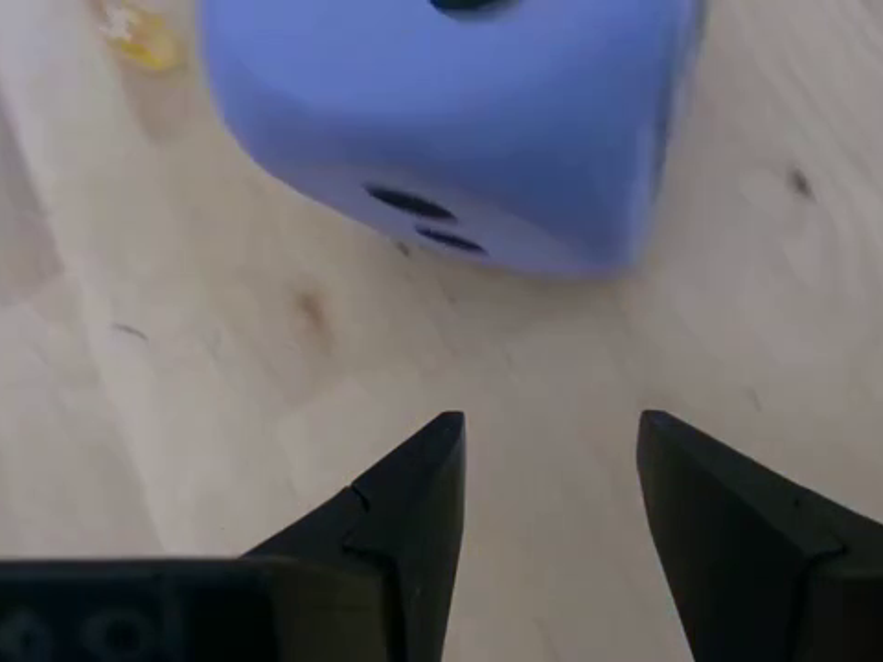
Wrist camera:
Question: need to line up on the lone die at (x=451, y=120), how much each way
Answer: 1.6 centimetres to the left; 5.4 centimetres up

